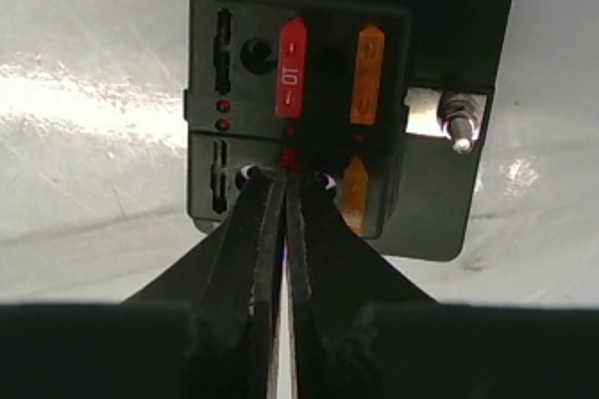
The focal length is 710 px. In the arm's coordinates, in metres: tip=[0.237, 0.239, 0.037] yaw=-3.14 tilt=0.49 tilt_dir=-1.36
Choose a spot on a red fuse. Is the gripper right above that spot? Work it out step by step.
Red fuse: pixel (295, 34)
Where the gripper would land: (281, 153)
Gap right in the picture ≈ 0.004 m
Gap up in the picture ≈ 0.030 m
Picture right, in the arm's axes = (cos(yaw), sin(yaw)) = (cos(-3.14), sin(-3.14)) = (-1.000, -0.002)
Picture up, in the arm's axes = (-sin(yaw), cos(yaw)) = (0.002, -1.000)
Move = gap right × picture right + gap up × picture up = 0.004 × (-1.000, -0.002) + 0.030 × (0.002, -1.000) = (-0.004, -0.030) m
Goal = tip + move = (0.237, 0.239) + (-0.004, -0.030) = (0.233, 0.209) m
Length of the move = √((-0.004)² + (-0.030)²) = 0.030 m
Lined up (within 0.02 m)? 0.030 ≥ 0.02, so no
